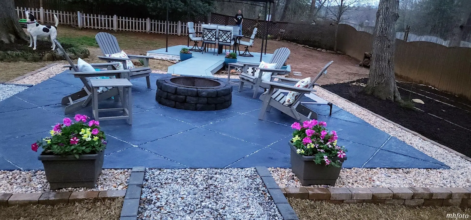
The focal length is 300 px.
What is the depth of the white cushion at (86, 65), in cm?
378.3
